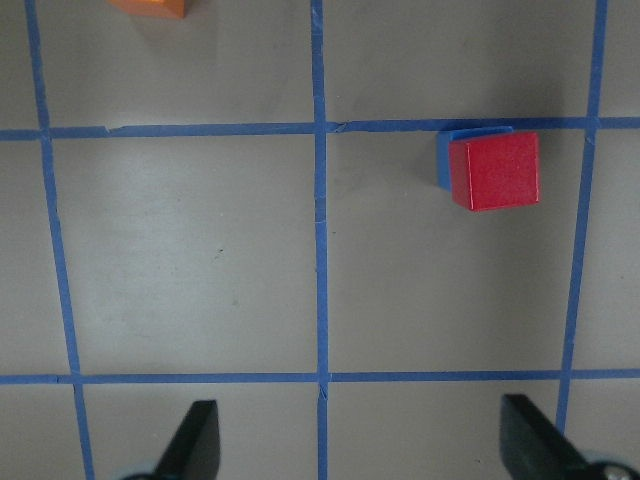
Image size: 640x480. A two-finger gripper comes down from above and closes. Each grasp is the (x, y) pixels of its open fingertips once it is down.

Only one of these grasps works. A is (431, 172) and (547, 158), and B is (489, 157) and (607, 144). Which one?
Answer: A

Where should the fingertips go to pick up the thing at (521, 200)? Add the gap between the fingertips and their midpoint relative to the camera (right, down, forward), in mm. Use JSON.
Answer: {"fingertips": [[429, 170], [547, 163]], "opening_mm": 88, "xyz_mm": [122, -53, 348]}

